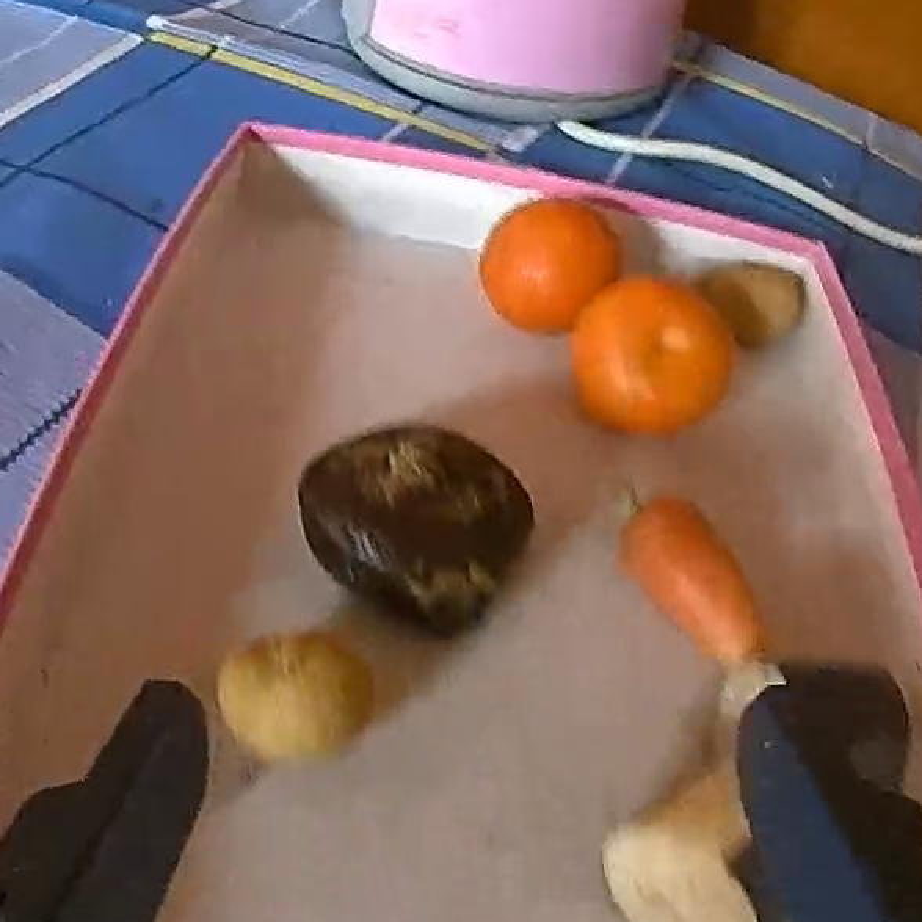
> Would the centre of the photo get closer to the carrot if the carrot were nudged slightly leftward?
Yes
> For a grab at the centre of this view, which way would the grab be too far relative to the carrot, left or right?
Left
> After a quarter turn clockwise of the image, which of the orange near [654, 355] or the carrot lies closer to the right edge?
The orange
